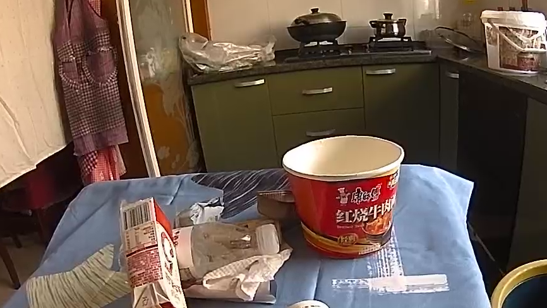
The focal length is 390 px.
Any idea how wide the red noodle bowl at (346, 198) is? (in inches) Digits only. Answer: 4.3
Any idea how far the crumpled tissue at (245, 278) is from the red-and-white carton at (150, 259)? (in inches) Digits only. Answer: 3.5
